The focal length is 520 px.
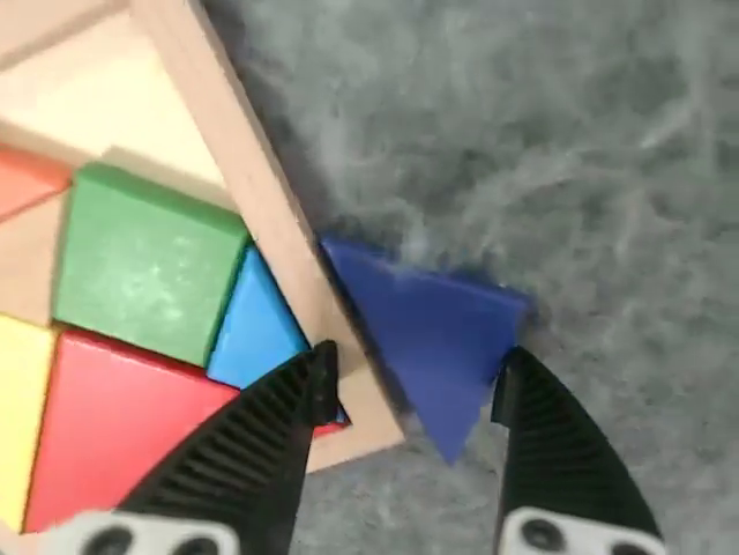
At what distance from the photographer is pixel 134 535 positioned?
7.2cm

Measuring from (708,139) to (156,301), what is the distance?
137 mm

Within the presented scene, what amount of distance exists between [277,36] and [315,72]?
1.1 cm

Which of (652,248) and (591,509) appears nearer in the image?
(591,509)

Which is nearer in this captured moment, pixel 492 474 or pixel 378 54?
pixel 378 54

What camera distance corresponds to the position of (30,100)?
12.0 centimetres

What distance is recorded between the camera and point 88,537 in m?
0.071

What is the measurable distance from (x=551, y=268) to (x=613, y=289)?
1.8cm

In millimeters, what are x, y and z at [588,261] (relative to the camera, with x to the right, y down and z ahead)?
(57, -2, 135)

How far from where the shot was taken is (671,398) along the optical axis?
149 millimetres

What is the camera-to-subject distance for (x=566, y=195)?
129mm

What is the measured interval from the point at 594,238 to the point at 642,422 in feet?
0.194

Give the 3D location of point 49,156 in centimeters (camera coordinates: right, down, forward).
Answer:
(-7.4, -2.7, 12.4)

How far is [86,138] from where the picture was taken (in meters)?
0.123

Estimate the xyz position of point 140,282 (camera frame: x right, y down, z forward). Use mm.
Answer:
(-54, 3, 127)

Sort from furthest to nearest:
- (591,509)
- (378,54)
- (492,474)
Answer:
(492,474) → (378,54) → (591,509)

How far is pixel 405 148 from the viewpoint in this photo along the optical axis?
125 mm

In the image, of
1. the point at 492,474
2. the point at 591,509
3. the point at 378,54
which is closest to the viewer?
the point at 591,509

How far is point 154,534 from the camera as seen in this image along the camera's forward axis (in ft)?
0.236

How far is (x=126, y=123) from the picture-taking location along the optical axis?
121 mm

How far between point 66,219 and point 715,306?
6.44 inches

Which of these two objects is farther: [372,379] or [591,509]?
[372,379]

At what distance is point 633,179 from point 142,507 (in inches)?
4.85
